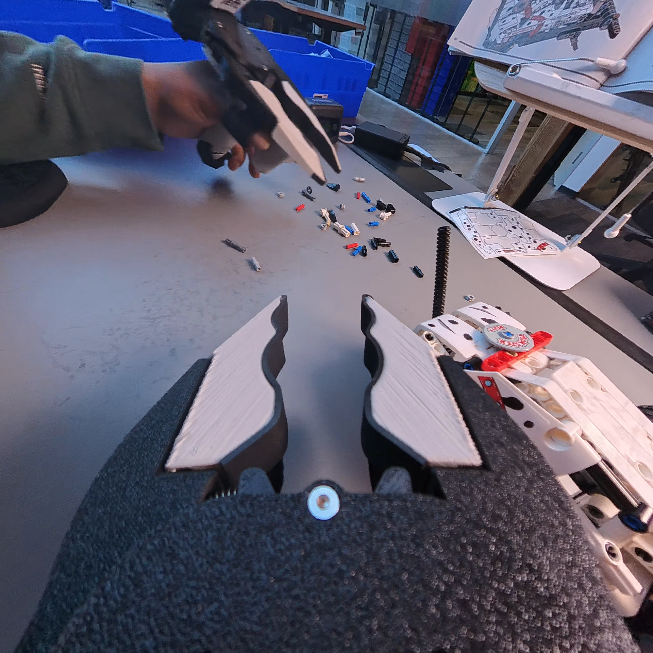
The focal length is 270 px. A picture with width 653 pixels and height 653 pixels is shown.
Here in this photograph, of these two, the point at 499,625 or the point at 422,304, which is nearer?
the point at 499,625

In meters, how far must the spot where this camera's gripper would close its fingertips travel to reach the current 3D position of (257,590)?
0.124

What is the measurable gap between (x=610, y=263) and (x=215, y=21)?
8.381ft

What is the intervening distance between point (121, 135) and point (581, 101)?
466mm

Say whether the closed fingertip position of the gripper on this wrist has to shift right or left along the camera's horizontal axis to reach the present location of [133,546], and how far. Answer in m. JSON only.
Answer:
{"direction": "left", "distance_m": 0.035}

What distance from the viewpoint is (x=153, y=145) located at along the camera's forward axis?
28.9cm

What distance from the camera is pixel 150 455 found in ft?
0.208

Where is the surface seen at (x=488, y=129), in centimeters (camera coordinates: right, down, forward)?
(229.9, -280.0, 388.6)

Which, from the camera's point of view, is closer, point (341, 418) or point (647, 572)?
point (647, 572)

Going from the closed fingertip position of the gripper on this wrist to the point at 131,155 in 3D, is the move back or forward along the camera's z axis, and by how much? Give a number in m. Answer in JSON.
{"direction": "forward", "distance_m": 0.205}

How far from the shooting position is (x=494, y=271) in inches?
13.44

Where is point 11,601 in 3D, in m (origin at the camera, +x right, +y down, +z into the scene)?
(-0.127, 0.111, 0.110)

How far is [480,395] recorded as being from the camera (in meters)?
0.079

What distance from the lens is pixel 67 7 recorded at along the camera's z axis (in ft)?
1.353

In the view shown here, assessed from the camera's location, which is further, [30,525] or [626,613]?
[30,525]

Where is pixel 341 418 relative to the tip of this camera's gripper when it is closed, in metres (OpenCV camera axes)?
(0.010, 0.076, 0.032)

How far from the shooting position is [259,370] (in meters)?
0.088

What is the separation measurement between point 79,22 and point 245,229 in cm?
49.5

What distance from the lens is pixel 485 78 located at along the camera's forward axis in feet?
1.127

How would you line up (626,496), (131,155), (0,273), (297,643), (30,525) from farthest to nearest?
(131,155) → (0,273) → (30,525) → (626,496) → (297,643)

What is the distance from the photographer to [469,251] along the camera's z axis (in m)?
0.363

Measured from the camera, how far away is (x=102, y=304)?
0.207 m

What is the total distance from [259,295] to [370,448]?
0.192 m

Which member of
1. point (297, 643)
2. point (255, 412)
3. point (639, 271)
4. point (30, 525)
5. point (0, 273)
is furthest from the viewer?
point (639, 271)

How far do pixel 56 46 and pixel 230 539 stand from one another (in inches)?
15.36

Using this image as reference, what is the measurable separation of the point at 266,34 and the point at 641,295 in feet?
2.842

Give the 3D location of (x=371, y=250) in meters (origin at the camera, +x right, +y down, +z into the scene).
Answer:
(0.053, -0.089, 0.322)
